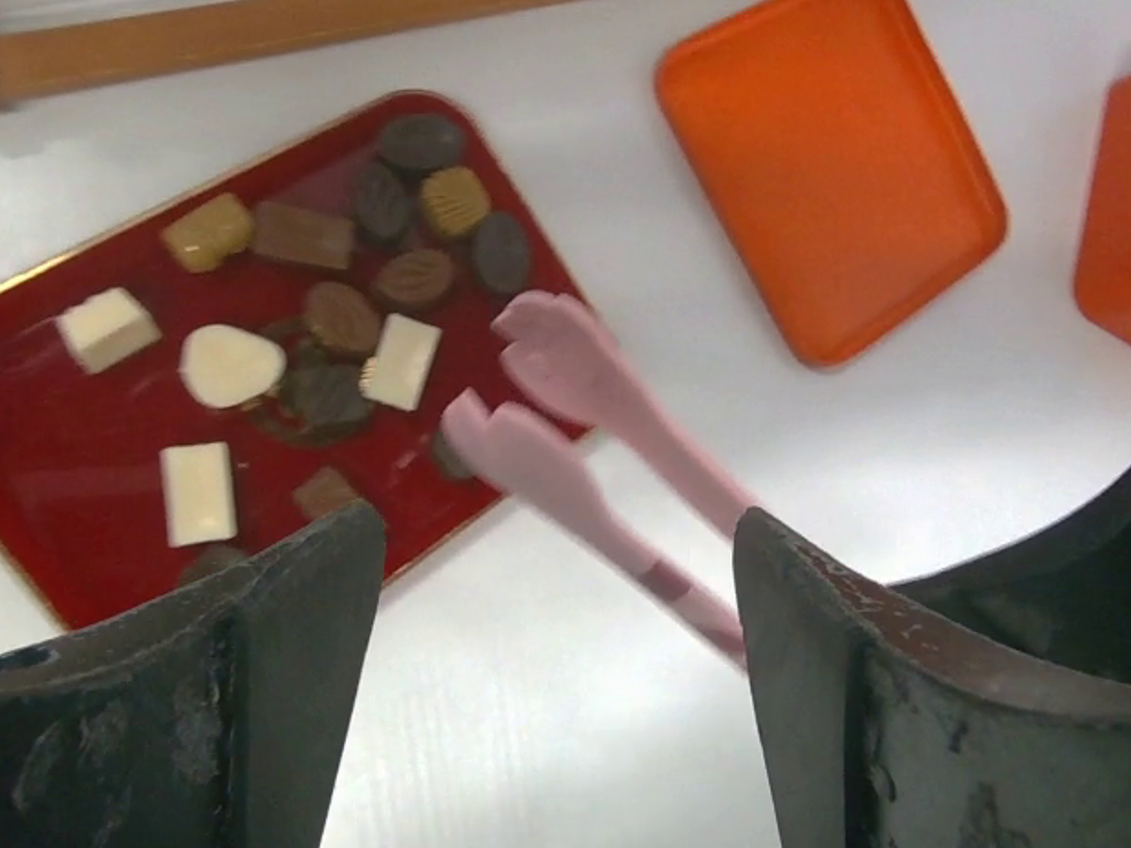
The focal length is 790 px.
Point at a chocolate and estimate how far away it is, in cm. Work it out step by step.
Pixel: (414, 281)
Endpoints: (374, 281), (452, 281)
Size in pixels = 452 - 374 = 78 px
Real size ≈ 3.2 cm
Distance = focal length · real size / size in pixels = 790 · 3.2 / 78 = 32.4 cm
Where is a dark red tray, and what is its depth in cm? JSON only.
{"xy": [43, 436], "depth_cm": 28.5}
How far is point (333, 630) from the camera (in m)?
0.119
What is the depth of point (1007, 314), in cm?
48.2
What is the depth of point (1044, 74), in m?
0.512
